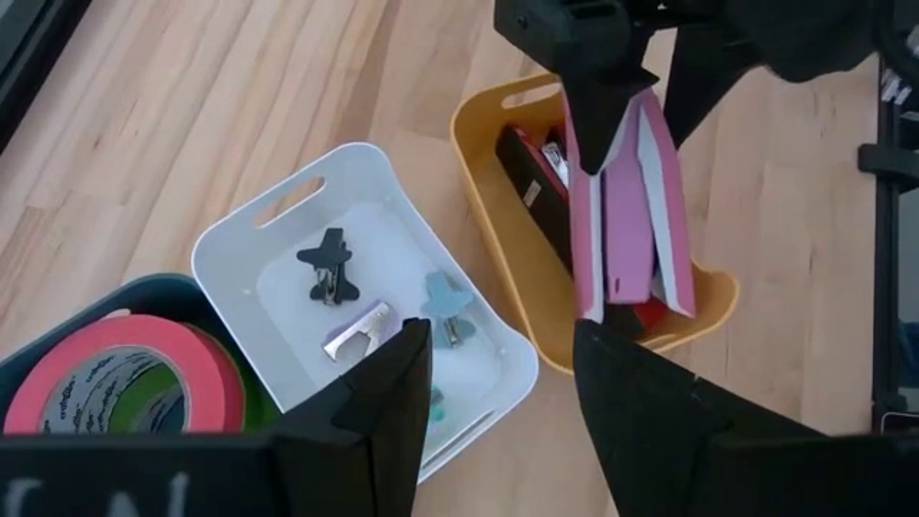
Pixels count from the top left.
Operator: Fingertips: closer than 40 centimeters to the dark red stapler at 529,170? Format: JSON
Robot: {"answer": true}
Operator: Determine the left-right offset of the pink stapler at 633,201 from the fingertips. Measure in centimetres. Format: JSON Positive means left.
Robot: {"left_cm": -9.3}
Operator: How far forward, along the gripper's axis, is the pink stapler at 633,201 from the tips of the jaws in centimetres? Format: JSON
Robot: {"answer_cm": 18.3}
